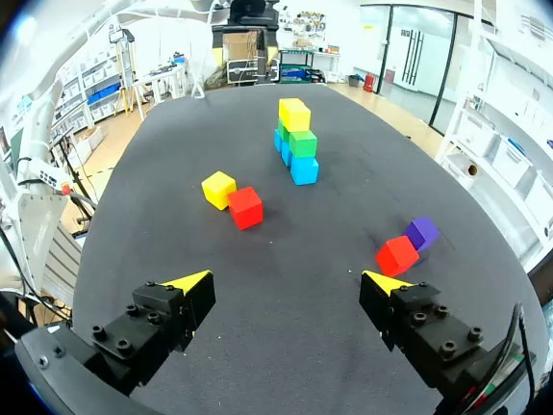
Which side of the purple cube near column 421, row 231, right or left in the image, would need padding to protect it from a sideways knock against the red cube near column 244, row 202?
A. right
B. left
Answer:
B
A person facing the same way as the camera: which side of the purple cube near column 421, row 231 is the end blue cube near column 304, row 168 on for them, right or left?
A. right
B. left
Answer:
B
